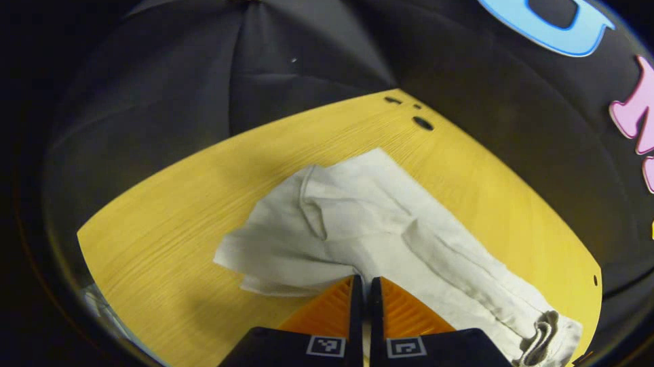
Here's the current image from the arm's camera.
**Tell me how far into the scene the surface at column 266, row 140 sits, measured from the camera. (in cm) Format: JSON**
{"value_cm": 29.3}

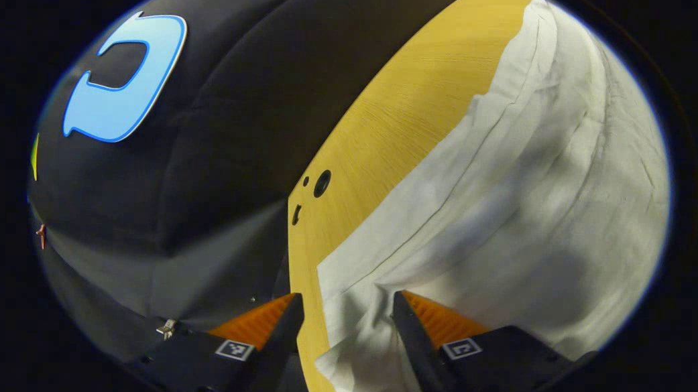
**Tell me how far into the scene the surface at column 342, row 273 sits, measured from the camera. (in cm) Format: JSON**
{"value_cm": 21.2}

